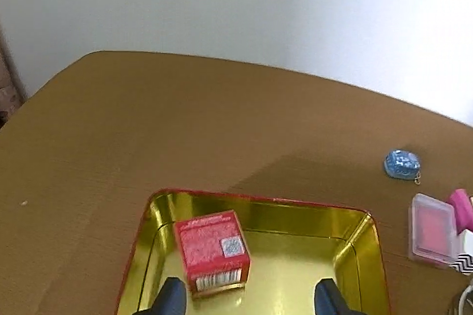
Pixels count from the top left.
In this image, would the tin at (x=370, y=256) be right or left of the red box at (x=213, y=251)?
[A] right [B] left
A
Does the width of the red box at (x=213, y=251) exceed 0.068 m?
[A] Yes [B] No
B
